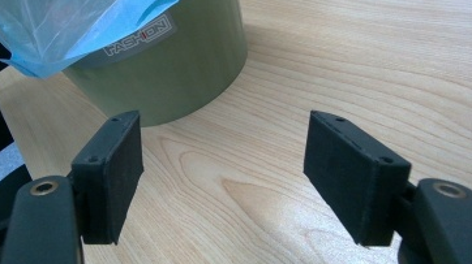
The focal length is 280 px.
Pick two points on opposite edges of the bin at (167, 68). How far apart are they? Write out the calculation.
True span ≈ 14.5 cm
Edges: (101, 109), (241, 16)
Span in the image = √((241 - 101)² + (109 - 16)²) = 168 px
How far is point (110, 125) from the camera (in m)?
0.091
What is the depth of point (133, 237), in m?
0.173
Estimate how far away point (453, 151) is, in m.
0.144
